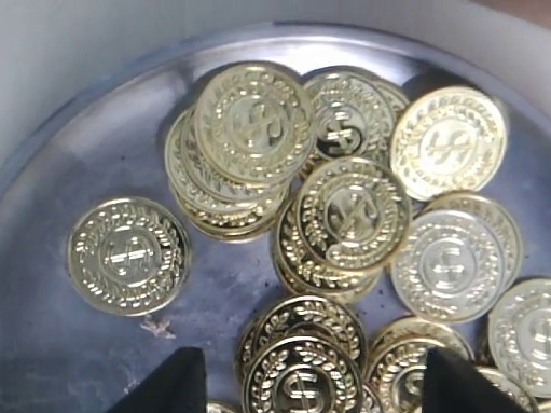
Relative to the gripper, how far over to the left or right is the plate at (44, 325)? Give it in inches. Around 3.0 inches to the left.
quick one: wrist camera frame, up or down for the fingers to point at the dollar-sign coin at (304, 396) I'd say down.
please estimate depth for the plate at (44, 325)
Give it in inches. 6.0 inches, roughly.
